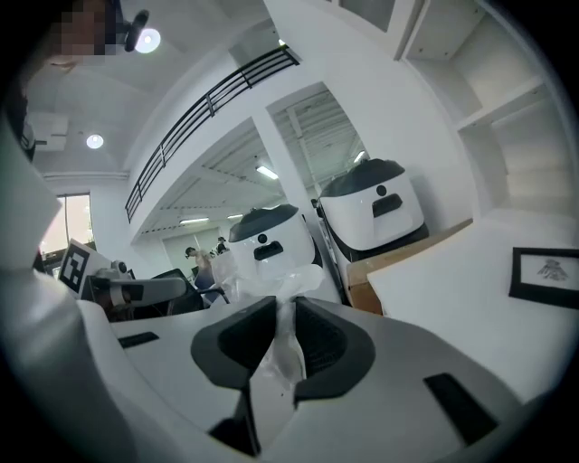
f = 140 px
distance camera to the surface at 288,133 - 2.40 m.
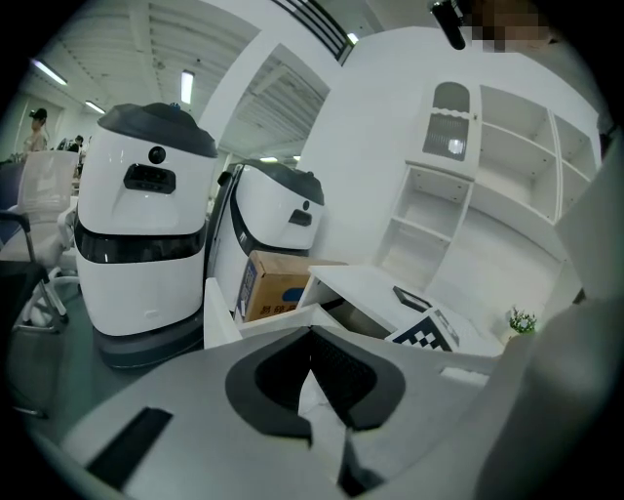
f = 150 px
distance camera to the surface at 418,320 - 0.13 m.
